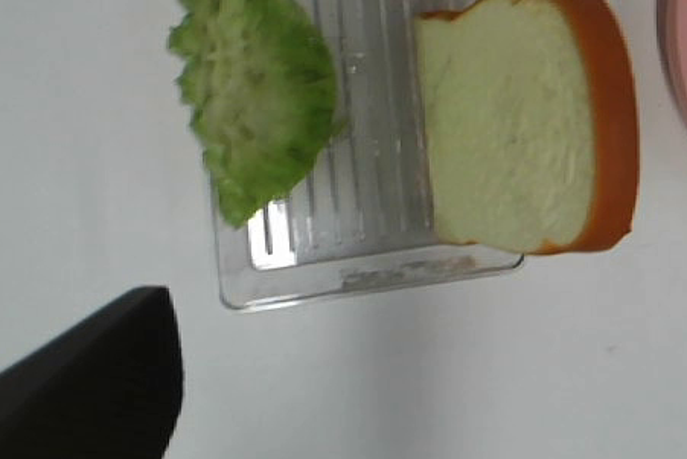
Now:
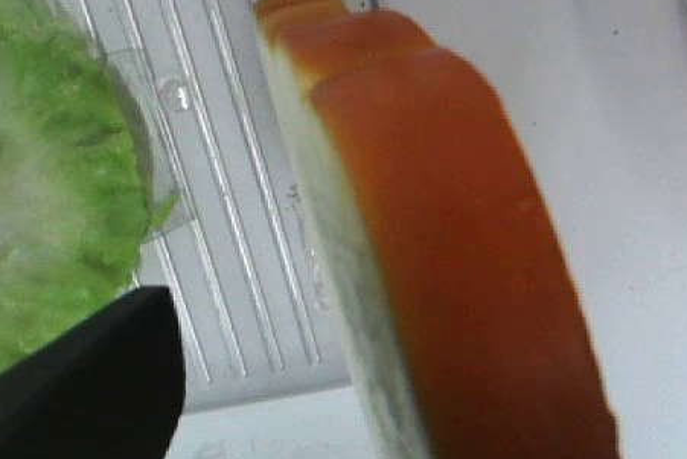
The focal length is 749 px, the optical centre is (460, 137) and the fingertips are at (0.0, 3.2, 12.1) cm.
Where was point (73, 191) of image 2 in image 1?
[295, 108]
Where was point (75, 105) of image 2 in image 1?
[306, 60]
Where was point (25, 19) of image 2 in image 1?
[291, 11]
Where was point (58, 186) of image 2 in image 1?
[287, 104]
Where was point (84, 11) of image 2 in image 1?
[316, 15]
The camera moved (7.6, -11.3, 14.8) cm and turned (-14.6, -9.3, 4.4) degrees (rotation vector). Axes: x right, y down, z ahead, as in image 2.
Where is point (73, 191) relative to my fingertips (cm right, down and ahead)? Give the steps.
In image 1: (295, 108)
Lens distortion: small
With the camera's turn undone = (295, 108) rotated by (14.6, 9.3, -4.4) degrees = (406, -78)
Disparity in x = 406 - 73 = 333 px
Pixels from centre = 406 - 460 = -54 px
Depth = (focal length × move right - pixels from centre × move ahead) / disparity = (749 × 7.6 - (-54) × 14.8) / 333 = (5692.4 - (-799.2)) / 333 = 6491.6 / 333 = 19.5 cm
Right of the camera ≈ -9.9 cm
Down from the camera ≈ 1.4 cm
Offset = (right, down, depth) - fingertips = (-9.9, 1.4, 19.5) - (0.0, 3.2, 12.1) = (-9.9, -1.8, 7.4) cm
Between the fingers? no
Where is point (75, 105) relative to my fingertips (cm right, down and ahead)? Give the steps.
In image 1: (306, 60)
Lens distortion: small
With the camera's turn undone = (306, 60) rotated by (14.6, 9.3, -4.4) degrees = (412, -131)
Disparity in x = 412 - 75 = 337 px
Pixels from centre = 412 - 460 = -48 px
Depth = (focal length × move right - pixels from centre × move ahead) / disparity = (749 × 7.6 - (-48) × 14.8) / 337 = (5692.4 - (-710.4)) / 337 = 6402.8 / 337 = 19.0 cm
Right of the camera ≈ -9.6 cm
Down from the camera ≈ -0.8 cm
Offset = (right, down, depth) - fingertips = (-9.6, -0.8, 19.0) - (0.0, 3.2, 12.1) = (-9.6, -4.0, 6.9) cm
Between the fingers? no
